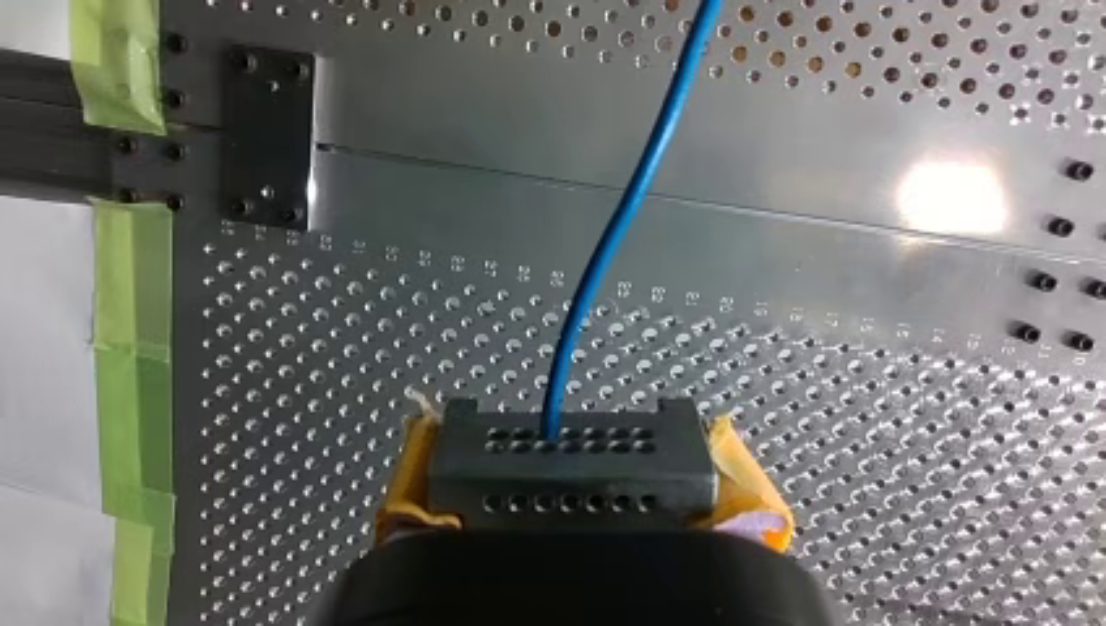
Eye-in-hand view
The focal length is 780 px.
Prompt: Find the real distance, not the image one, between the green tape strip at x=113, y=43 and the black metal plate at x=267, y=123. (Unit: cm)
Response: Roughly 9.6 cm

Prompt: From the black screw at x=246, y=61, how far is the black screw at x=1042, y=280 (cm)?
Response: Roughly 45.7 cm

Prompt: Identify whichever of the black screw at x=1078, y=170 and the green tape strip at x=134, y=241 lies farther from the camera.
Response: The green tape strip

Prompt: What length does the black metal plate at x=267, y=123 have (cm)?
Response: Roughly 9.6 cm

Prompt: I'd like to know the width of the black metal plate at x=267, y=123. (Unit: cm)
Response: Roughly 5.1 cm

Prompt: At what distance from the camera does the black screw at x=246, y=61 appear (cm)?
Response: Roughly 44.0 cm

